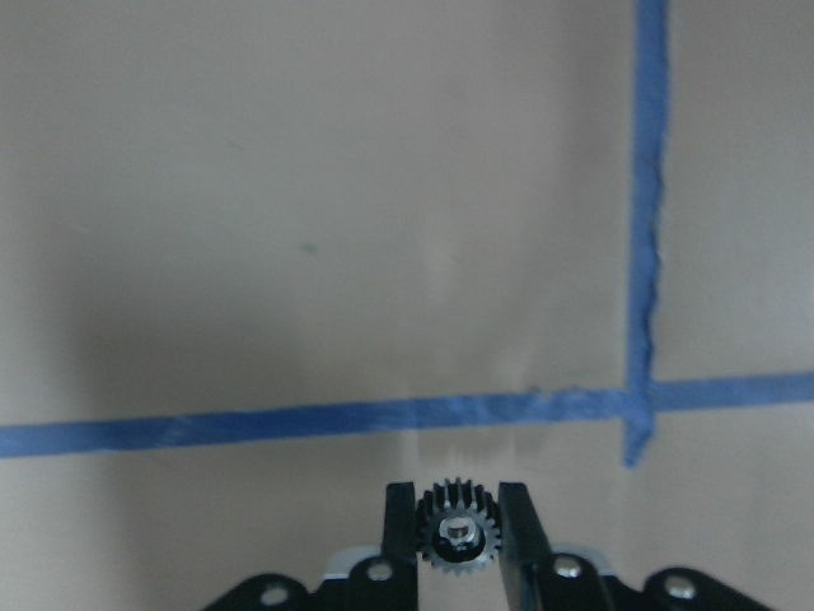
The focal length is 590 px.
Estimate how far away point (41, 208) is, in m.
0.16
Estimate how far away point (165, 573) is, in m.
0.19
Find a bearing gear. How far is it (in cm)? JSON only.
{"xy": [459, 518], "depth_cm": 13.7}
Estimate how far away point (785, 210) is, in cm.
16.6
